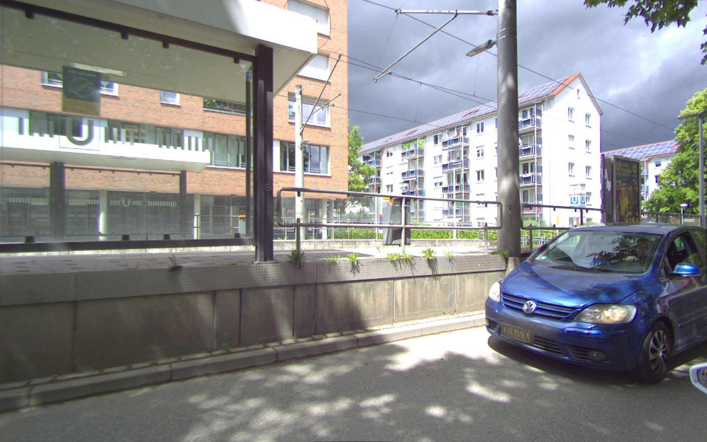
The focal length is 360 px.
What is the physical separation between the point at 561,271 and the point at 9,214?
5876mm

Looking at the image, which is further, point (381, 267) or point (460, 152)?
point (460, 152)

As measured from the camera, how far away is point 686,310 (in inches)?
162

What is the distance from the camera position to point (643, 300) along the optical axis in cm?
392

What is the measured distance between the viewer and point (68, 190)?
11.1ft

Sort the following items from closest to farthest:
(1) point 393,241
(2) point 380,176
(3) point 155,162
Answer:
1. (3) point 155,162
2. (1) point 393,241
3. (2) point 380,176

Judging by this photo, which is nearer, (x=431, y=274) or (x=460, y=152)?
(x=431, y=274)

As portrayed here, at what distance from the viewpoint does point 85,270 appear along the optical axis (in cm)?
349

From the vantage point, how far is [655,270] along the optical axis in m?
4.18

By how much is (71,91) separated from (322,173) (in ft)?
62.4

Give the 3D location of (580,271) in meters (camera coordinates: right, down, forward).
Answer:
(2.80, 0.57, 4.52)

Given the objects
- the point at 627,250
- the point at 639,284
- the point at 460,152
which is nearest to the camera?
the point at 639,284

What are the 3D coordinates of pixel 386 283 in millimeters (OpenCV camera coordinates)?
(419, 803, 5032)

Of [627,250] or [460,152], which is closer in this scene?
[627,250]

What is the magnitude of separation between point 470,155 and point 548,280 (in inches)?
1663

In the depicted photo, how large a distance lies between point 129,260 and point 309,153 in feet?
69.3

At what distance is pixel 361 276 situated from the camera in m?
4.82

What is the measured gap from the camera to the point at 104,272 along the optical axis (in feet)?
11.1

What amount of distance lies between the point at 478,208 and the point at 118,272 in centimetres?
4328

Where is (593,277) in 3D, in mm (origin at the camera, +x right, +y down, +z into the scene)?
(2789, 608, 4258)

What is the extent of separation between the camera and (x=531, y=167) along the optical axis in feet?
118

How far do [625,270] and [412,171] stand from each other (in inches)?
1833

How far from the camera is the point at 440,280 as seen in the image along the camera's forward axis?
557 cm
